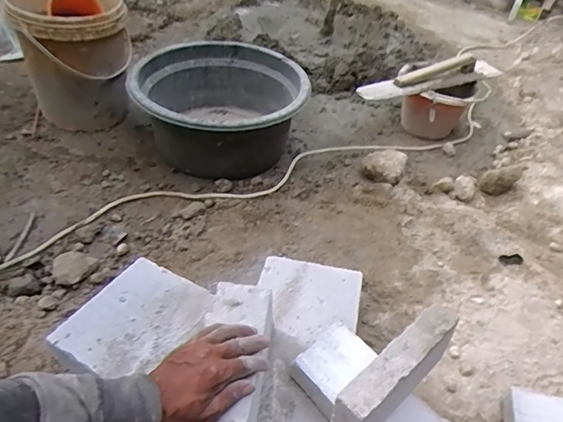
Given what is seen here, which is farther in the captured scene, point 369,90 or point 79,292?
point 369,90

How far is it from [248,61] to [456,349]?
115.1 cm

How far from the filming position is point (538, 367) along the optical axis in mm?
850

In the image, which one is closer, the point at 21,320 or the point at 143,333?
the point at 143,333

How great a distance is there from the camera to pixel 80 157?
1.403 m

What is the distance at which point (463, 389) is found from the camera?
82.0 cm

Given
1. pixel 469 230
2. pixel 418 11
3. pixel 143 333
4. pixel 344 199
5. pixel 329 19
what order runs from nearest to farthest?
pixel 143 333 < pixel 469 230 < pixel 344 199 < pixel 329 19 < pixel 418 11

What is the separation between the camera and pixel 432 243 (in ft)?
3.647

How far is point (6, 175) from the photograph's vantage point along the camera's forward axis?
4.405 ft

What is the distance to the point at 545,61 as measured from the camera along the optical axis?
7.073 feet

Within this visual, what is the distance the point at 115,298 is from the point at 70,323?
7.2 cm

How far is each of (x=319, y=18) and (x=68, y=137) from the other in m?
1.395

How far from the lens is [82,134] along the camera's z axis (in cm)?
146.5

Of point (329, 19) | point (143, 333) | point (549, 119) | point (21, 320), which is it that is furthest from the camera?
point (329, 19)

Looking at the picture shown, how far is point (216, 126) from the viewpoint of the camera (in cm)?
120.5

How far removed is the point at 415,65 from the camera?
160.4 centimetres

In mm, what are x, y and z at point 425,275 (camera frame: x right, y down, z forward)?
(333, 149, 1026)

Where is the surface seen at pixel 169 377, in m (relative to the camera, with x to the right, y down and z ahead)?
(-0.122, 0.182, 0.506)

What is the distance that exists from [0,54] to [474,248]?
185.0 cm

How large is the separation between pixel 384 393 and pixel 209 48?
1.336 m

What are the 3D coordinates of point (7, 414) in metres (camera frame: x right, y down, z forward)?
(-0.225, 0.168, 0.392)

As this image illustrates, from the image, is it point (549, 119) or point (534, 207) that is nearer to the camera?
point (534, 207)

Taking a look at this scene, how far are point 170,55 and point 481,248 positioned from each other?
1.088 meters
